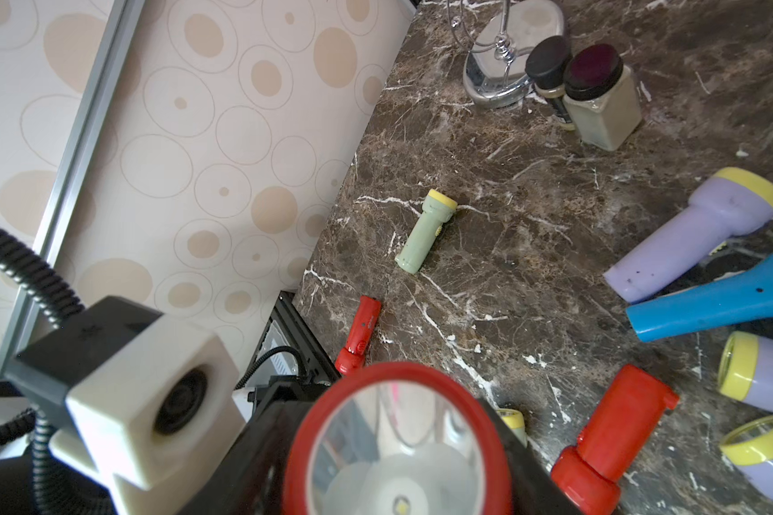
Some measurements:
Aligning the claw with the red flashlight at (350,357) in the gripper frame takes 4.7 cm to the left and 28.8 cm down.
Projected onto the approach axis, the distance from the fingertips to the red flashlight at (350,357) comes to 30.3 cm.
